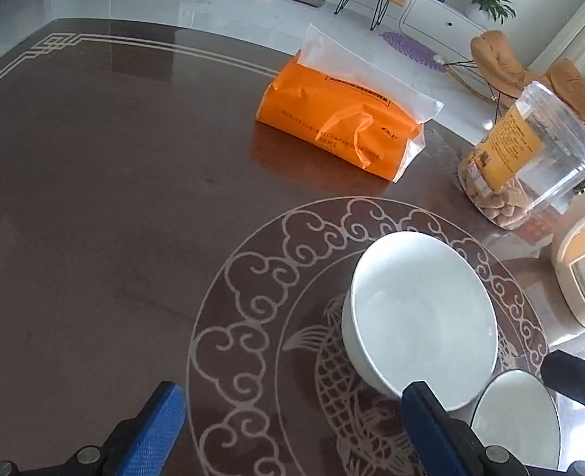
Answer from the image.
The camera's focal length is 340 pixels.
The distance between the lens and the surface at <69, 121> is 25.9cm.
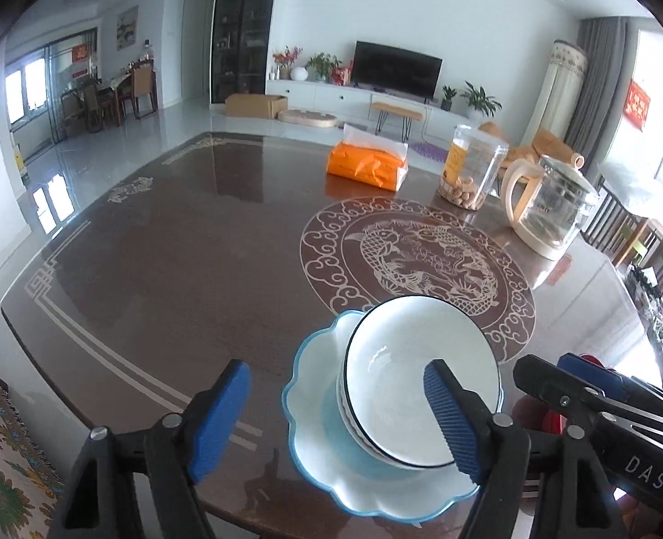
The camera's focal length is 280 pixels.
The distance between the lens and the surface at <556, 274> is 41.7cm.
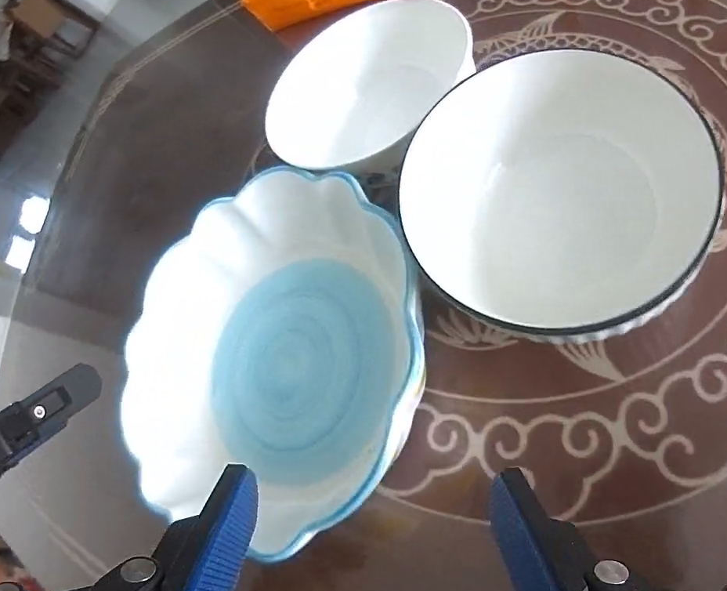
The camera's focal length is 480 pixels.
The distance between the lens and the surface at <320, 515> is 16.3cm.
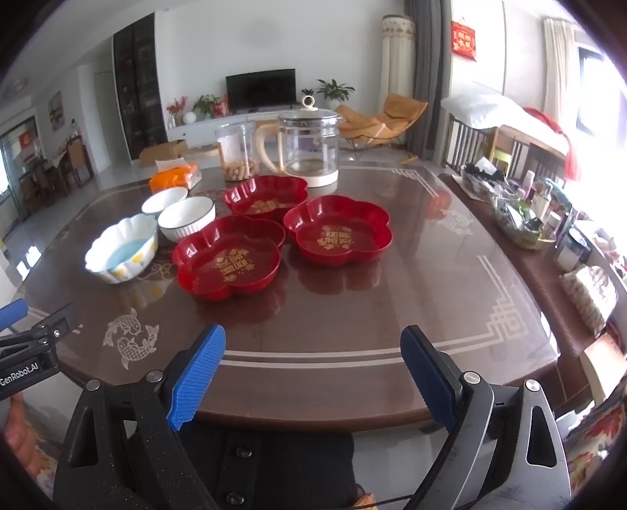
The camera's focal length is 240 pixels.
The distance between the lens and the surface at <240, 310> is 30.7cm.
